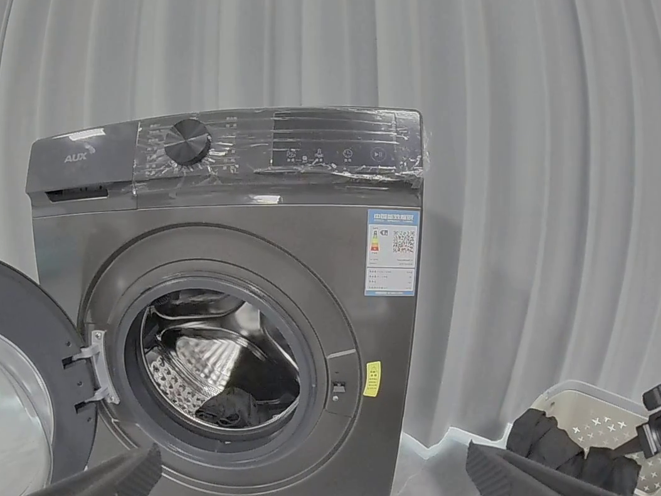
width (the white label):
67mm
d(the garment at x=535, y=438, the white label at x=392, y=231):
462mm
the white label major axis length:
110mm
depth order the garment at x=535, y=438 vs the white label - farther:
the garment
